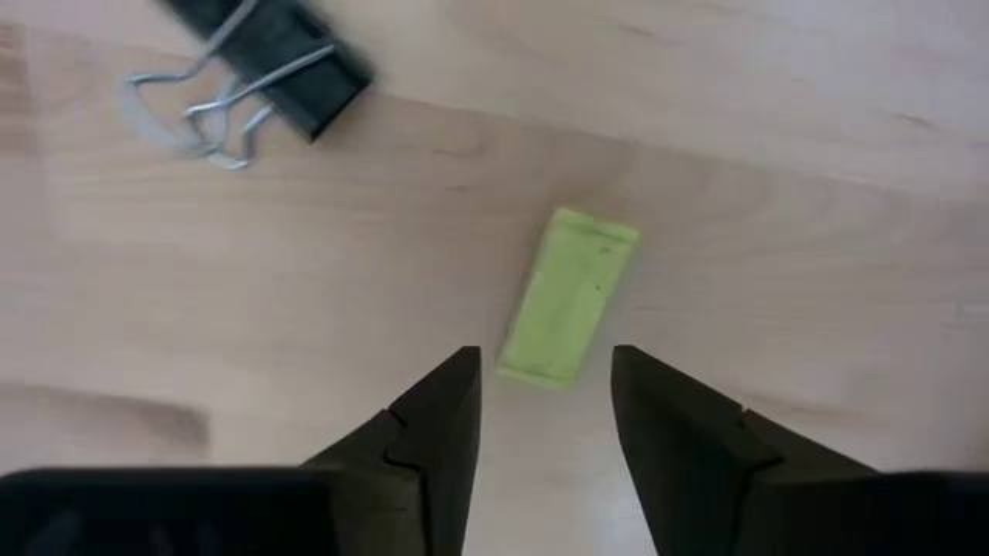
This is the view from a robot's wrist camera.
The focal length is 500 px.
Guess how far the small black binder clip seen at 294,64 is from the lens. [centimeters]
10.0
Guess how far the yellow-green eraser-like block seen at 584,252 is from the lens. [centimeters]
11.9
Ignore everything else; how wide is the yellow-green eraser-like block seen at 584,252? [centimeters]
2.0
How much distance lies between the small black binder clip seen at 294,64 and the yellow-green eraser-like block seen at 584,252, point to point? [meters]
0.074
